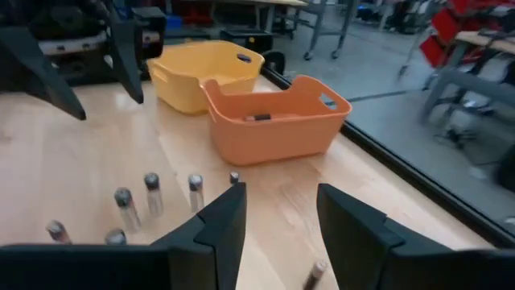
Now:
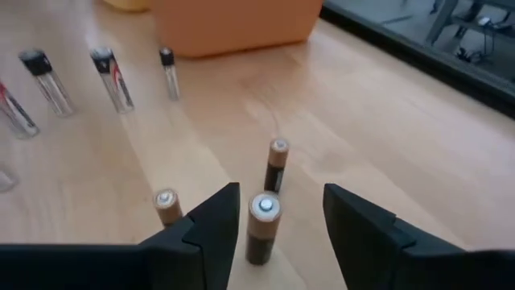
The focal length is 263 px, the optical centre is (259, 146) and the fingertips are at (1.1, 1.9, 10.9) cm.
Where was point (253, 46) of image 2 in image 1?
[285, 157]
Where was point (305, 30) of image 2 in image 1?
[325, 143]
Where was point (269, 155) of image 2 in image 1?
[312, 270]
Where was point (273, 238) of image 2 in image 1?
out of view
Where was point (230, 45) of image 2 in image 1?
[270, 157]
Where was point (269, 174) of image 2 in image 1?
[309, 282]
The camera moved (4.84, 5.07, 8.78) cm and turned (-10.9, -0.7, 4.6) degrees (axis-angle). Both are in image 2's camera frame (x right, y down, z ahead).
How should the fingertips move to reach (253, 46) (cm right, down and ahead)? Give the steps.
Match in image 1: (285, 157)
Lens distortion: small
With the camera's turn undone = (285, 157) rotated by (10.9, 0.7, -4.6) degrees = (287, 104)
Disparity in y = 104 - 46 = 58 px
Pixels from centre = 104 - 146 = -42 px
Depth = (focal length * move down - pixels from centre * move ahead) / disparity = (263 * 5.07 - (-42) * 8.78) / 58 = (1333.41 - (-368.76)) / 58 = 1702.17 / 58 = 29.3 cm
Right of the camera = (x - centre x) * depth / focal length = (253 - 259) * 29.3 / 263 = -0.7 cm
Down from the camera = (y - centre y) * depth / focal length = (46 - 146) * 29.3 / 263 = -11.1 cm
Offset = (right, down, depth) - fingertips = (-0.7, -11.1, 29.3) - (1.1, 1.9, 10.9) = (-1.8, -13.0, 18.4) cm
If I closed now, would that point be between the fingertips? no
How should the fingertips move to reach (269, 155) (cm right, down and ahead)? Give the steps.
Match in image 1: (312, 270)
Lens distortion: small
With the camera's turn undone = (312, 270) rotated by (10.9, 0.7, -4.6) degrees = (319, 209)
Disparity in y = 209 - 155 = 54 px
Pixels from centre = 209 - 146 = 63 px
Depth = (focal length * move down - pixels from centre * move ahead) / disparity = (263 * 5.07 - 63 * 8.78) / 54 = (1333.41 - 553.14) / 54 = 780.27 / 54 = 14.4 cm
Right of the camera = (x - centre x) * depth / focal length = (269 - 259) * 14.4 / 263 = 0.5 cm
Down from the camera = (y - centre y) * depth / focal length = (155 - 146) * 14.4 / 263 = 0.5 cm
Offset = (right, down, depth) - fingertips = (0.5, 0.5, 14.4) - (1.1, 1.9, 10.9) = (-0.6, -1.4, 3.5) cm
If I closed now, would that point be between the fingertips? no
